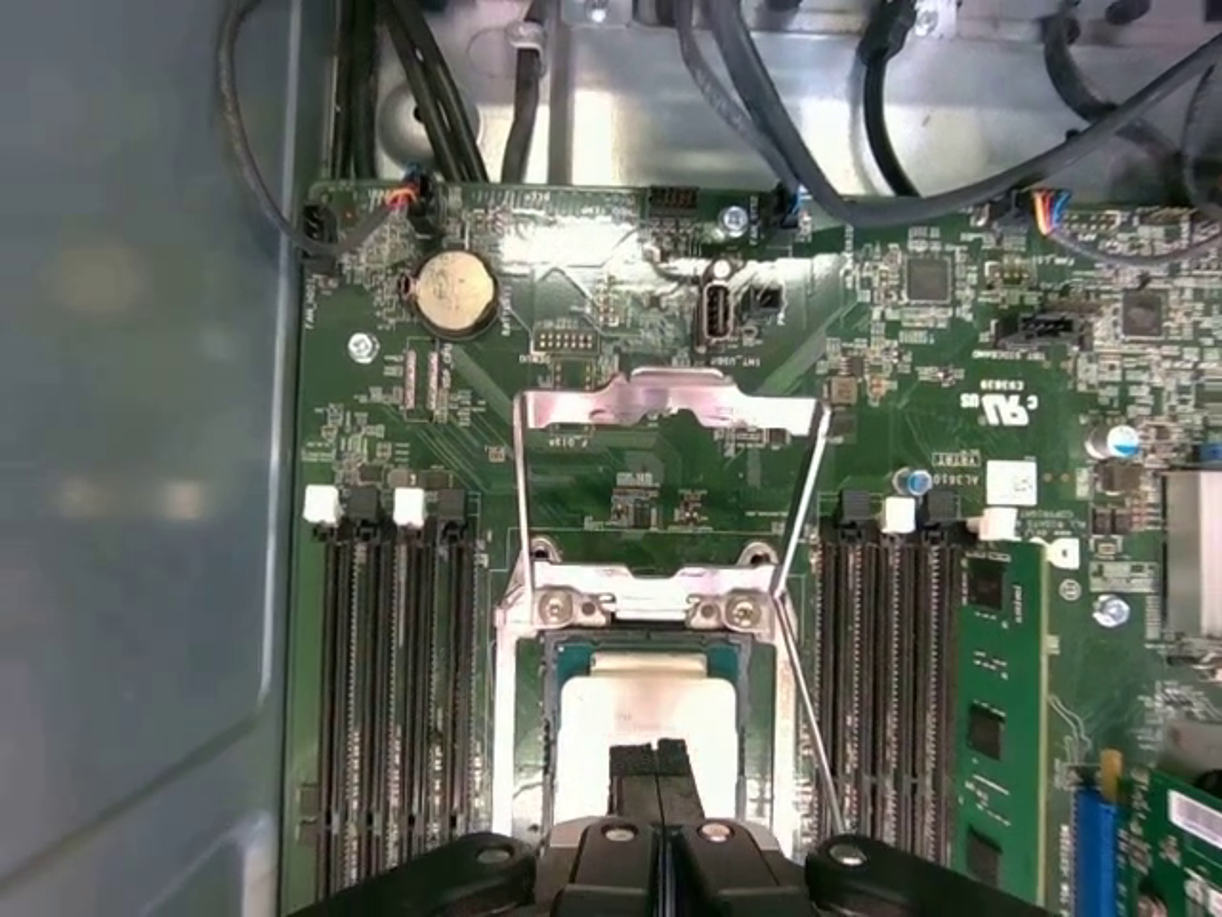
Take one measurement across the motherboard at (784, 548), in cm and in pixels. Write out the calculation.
Physical size ~ 22.7 cm
Edges: (294, 546), (1205, 551)
Size in pixels = sqrt((1205 - 294)**2 + (551 - 546)**2) = 911 px
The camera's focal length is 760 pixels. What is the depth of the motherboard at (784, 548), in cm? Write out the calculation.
Depth = focal length * physical size / size in pixels = 760 * 22.7 / 911 = 18.9 cm
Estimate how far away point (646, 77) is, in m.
0.21
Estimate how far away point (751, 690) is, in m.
0.19
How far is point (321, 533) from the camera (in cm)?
17.8
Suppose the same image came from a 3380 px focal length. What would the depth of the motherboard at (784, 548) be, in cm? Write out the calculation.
Depth = focal length * physical size / size in pixels = 3380 * 22.7 / 911 = 84.2 cm
